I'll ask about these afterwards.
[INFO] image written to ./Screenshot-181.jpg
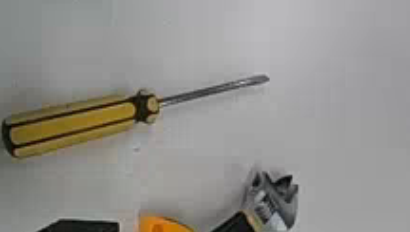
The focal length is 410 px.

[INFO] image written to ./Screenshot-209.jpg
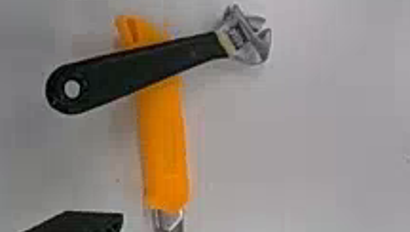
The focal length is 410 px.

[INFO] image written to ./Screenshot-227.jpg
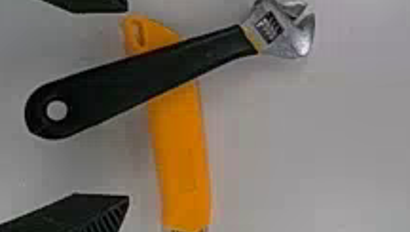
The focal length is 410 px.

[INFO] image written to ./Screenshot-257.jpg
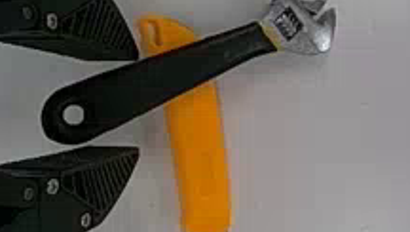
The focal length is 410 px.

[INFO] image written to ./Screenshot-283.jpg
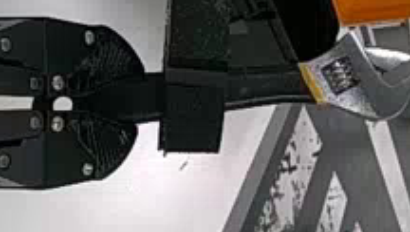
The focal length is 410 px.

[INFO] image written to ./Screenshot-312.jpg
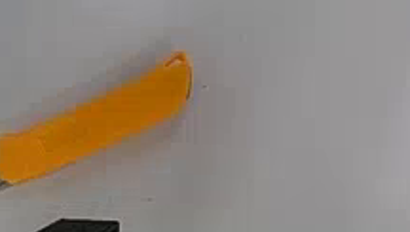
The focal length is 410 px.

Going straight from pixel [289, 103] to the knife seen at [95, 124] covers 0.145 meters.
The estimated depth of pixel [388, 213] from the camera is 0.320 meters.
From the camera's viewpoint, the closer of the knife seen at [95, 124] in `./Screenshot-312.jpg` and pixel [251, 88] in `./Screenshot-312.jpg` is the knife seen at [95, 124] in `./Screenshot-312.jpg`.
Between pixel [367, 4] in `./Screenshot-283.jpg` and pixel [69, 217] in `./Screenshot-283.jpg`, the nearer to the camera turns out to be pixel [69, 217] in `./Screenshot-283.jpg`.
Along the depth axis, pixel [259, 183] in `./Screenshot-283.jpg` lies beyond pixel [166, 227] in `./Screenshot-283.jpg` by 1.644 meters.
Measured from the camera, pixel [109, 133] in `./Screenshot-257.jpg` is 0.238 meters away.
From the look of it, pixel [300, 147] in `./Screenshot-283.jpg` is 2.611 meters from the camera.
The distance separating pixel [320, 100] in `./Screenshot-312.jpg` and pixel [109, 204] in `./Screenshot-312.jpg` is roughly 0.176 meters.
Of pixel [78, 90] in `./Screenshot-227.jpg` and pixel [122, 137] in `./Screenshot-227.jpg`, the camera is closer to pixel [78, 90] in `./Screenshot-227.jpg`.
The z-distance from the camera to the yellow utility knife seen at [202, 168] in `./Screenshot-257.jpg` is 0.231 meters.
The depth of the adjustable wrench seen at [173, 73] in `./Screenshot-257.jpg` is 0.212 meters.
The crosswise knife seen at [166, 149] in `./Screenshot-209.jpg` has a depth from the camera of 0.270 meters.
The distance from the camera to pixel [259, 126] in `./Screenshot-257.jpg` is 0.263 meters.
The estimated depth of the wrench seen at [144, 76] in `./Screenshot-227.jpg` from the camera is 0.215 meters.
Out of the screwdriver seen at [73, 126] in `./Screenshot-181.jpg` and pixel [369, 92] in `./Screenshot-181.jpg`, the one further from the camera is pixel [369, 92] in `./Screenshot-181.jpg`.
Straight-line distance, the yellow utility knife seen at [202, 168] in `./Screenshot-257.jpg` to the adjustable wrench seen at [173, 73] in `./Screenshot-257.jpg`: 0.056 meters.
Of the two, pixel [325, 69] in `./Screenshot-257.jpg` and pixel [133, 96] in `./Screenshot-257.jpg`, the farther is pixel [325, 69] in `./Screenshot-257.jpg`.
